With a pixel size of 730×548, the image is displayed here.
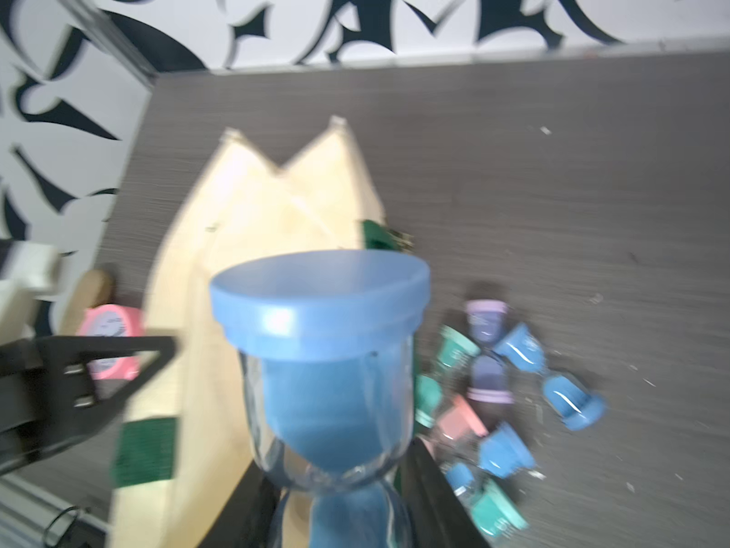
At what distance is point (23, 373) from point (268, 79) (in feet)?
1.791

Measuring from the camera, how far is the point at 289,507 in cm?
6.9

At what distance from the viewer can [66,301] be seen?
0.551 metres

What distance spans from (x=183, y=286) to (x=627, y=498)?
0.452 meters

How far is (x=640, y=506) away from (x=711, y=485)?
63 mm

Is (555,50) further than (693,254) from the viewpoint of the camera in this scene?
Yes

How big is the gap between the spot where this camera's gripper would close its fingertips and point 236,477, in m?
0.206

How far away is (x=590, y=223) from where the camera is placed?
1.224 ft

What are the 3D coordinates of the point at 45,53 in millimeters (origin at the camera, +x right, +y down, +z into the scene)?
(-523, -335, 480)

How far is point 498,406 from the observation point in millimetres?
352

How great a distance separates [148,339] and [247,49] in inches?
21.20

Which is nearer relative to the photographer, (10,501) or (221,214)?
(221,214)

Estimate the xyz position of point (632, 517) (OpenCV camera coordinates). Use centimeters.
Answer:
(25.7, 21.8, 30.5)

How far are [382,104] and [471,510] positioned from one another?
0.507m

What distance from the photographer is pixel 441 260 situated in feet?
1.320

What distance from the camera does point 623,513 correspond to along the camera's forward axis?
307mm

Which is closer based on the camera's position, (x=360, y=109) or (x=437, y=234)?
(x=437, y=234)

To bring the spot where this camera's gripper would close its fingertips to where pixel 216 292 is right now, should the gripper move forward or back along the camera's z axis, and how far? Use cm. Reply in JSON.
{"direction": "back", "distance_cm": 3.2}

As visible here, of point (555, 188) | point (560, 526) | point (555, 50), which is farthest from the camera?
point (555, 50)

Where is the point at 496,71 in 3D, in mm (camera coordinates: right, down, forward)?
(188, -271, 450)

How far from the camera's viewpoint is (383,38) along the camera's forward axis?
48.4 cm

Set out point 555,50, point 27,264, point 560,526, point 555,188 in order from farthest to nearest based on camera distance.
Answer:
point 555,50 > point 555,188 > point 560,526 > point 27,264

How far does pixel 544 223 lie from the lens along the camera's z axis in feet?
1.263

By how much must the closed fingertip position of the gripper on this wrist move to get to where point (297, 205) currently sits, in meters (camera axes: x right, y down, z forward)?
(-0.049, -0.100, 0.137)

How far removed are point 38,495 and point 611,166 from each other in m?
0.908

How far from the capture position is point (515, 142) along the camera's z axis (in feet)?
1.369

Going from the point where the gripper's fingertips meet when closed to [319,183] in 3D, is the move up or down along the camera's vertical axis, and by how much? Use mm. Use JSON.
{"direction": "up", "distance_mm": 110}
